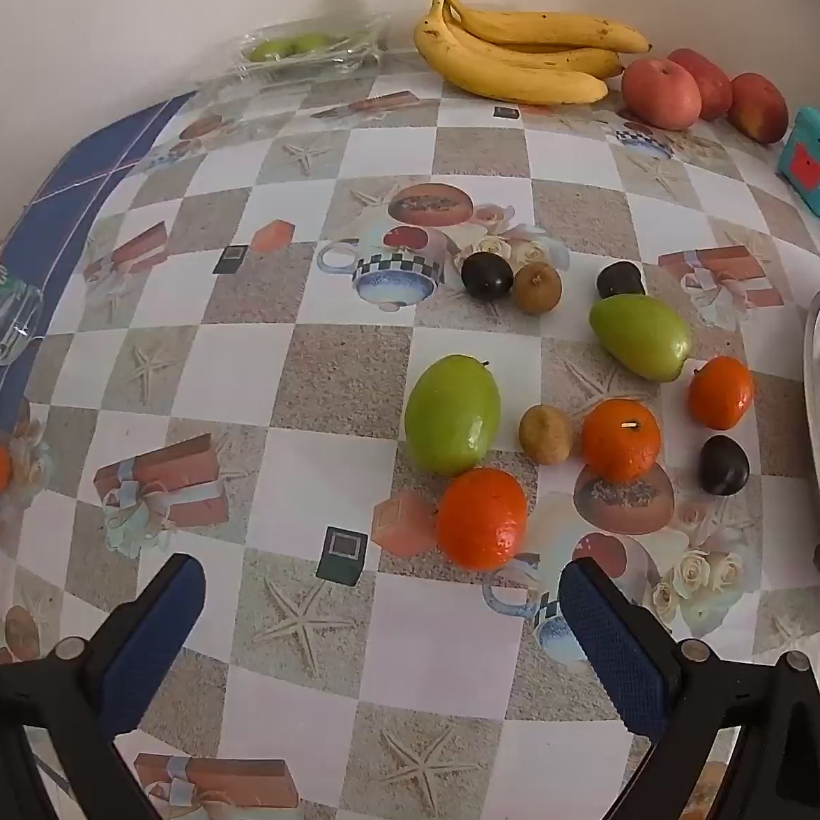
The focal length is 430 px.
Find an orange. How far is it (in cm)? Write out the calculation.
Pixel: (481, 514)
Edge pixels: (465, 568), (497, 468)
Size in the image = sqrt((497 - 465)^2 + (568 - 468)^2) = 105 px
Physical size ≈ 4.0 cm
Depth = focal length * physical size / size in the image = 430 * 4.0 / 105 = 16.4 cm
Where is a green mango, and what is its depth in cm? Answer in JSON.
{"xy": [636, 329], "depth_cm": 16.4}
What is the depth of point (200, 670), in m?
0.182
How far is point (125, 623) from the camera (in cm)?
7.0
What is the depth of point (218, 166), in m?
0.293
